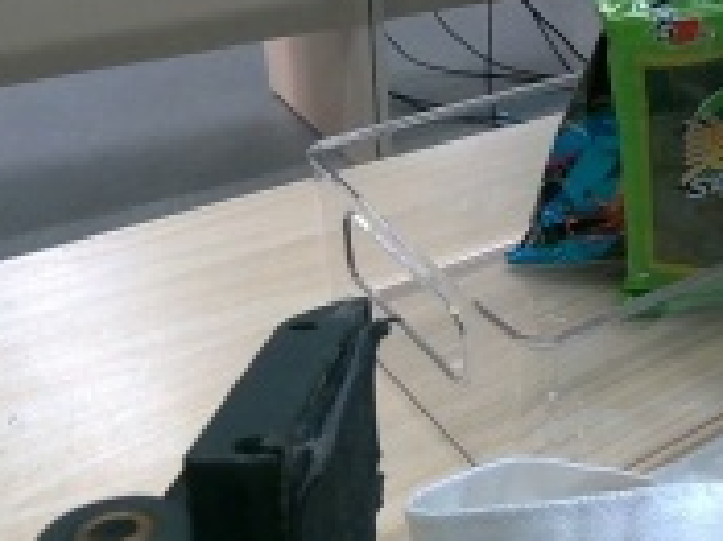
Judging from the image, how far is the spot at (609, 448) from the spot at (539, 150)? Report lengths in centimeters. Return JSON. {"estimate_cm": 16.1}
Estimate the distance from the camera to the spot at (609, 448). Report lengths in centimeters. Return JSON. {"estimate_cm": 31.6}
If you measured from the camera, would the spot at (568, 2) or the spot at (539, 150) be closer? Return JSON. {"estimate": "spot at (539, 150)"}
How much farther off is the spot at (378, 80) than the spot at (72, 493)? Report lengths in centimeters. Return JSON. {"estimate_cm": 143.4}
